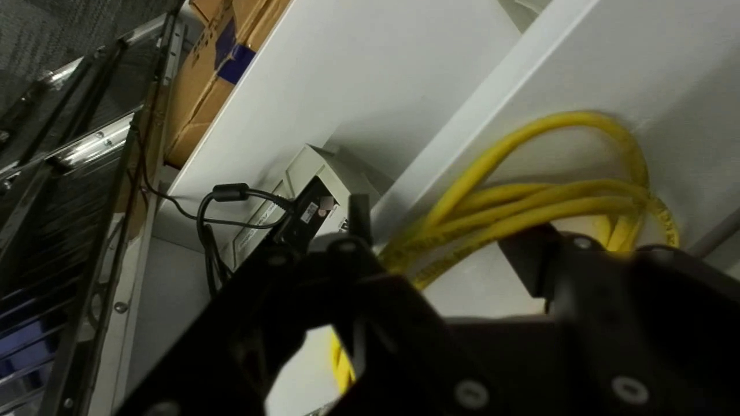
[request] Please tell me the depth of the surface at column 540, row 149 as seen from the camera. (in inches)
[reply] around 6.4in
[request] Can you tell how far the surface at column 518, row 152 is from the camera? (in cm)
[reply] around 16.1cm
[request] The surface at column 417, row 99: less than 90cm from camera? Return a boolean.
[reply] true
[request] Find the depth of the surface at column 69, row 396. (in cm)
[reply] around 28.9cm
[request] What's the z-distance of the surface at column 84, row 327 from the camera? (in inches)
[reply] around 13.0in
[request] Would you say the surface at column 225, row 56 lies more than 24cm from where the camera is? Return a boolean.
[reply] true
